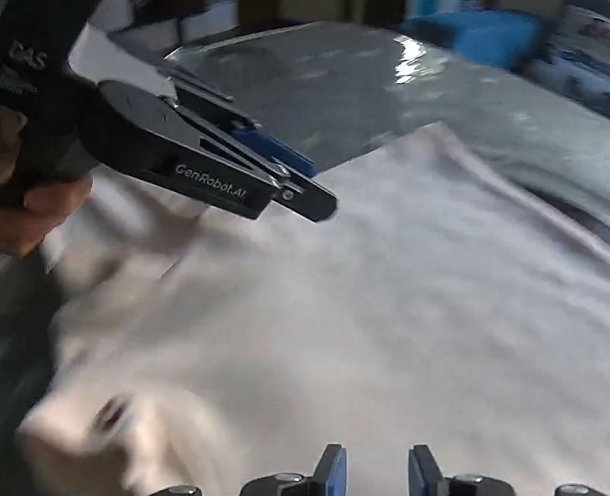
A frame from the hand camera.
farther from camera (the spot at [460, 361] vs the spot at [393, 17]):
The spot at [393, 17].
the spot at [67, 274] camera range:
28.1cm.
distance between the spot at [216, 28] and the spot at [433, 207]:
395.7cm.
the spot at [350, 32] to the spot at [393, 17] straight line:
225.5cm.
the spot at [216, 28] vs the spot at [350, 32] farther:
The spot at [216, 28].
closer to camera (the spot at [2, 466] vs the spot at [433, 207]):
The spot at [2, 466].
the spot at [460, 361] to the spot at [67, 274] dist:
23.9cm.
